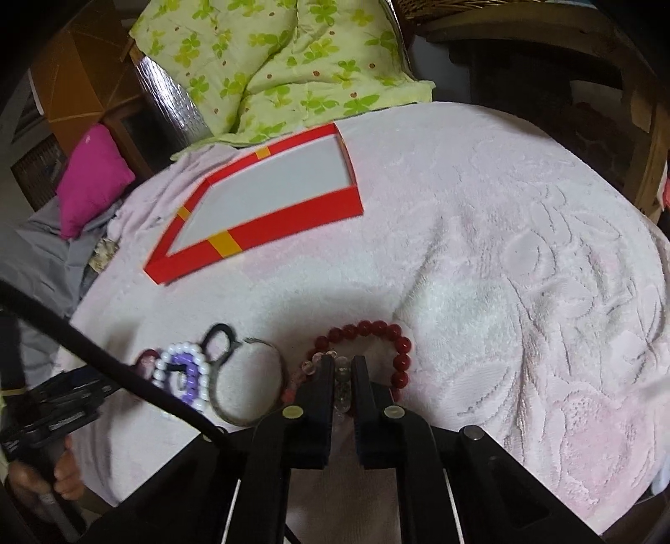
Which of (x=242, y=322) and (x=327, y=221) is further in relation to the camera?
(x=327, y=221)

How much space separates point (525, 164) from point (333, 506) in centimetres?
37.9

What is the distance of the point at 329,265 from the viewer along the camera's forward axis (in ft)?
0.661

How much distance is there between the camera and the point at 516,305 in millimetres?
138

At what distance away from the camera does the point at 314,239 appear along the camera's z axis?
225 mm

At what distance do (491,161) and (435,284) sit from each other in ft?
0.692

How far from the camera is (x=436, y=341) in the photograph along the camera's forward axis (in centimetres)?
14.1

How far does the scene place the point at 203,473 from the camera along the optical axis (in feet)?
0.152

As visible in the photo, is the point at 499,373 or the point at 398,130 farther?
the point at 398,130

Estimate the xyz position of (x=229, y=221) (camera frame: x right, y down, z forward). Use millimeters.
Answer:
(-141, -94, 298)

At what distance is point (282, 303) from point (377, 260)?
0.079 meters

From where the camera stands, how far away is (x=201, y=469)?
47mm

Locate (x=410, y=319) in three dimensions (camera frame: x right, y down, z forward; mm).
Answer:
(43, 15, 152)

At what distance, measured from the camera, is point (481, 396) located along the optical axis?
0.114 m

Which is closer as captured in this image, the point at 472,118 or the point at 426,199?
the point at 426,199

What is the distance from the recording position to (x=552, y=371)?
10.6 cm

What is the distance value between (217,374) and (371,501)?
0.136 m

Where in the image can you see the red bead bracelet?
[380,332]
